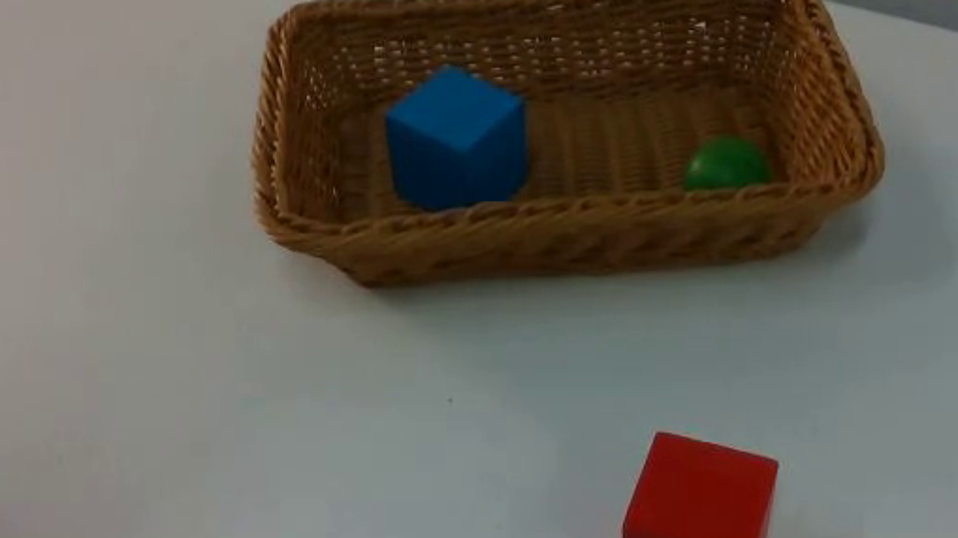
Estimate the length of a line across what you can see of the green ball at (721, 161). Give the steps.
Actual span ≈ 3.7 cm
Edge pixels: (690, 164), (765, 159)
Apparent span = √((765 - 690)² + (164 - 159)²) = 75 px
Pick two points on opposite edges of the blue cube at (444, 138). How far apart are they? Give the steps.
Actual span ≈ 6.7 cm
Edge pixels: (388, 141), (524, 135)
Apparent span = √((524 - 388)² + (141 - 135)²) = 136 px
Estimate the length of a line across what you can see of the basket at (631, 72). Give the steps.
Actual span ≈ 29.5 cm
Edge pixels: (255, 149), (869, 110)
Apparent span = √((869 - 255)² + (149 - 110)²) = 615 px
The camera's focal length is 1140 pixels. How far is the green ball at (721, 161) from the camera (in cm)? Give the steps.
Depth = focal length · actual span / apparent span = 1140 · 3.7 / 75 = 56.2 cm
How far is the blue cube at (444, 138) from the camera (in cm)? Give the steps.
Depth = focal length · actual span / apparent span = 1140 · 6.7 / 136 = 56.2 cm
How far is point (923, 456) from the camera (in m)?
0.496
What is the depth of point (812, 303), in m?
0.560
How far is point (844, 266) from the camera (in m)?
0.577
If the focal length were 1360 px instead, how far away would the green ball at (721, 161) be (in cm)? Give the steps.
Depth = focal length · actual span / apparent span = 1360 · 3.7 / 75 = 67.1 cm
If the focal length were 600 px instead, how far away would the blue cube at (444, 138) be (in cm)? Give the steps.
Depth = focal length · actual span / apparent span = 600 · 6.7 / 136 = 29.6 cm
